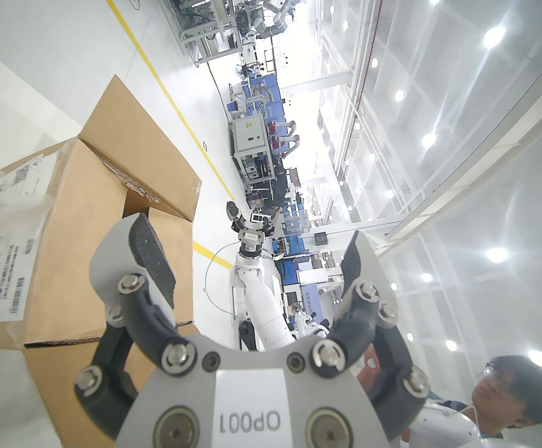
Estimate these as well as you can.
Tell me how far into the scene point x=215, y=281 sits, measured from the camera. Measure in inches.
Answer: 97.6 inches
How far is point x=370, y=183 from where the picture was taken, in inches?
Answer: 263.3 inches
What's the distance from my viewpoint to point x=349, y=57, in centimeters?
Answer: 615.4 centimeters
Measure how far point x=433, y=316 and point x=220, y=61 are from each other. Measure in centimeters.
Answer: 863.9 centimeters
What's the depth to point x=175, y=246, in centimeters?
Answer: 40.9 centimeters
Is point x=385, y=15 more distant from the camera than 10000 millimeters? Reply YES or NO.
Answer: NO
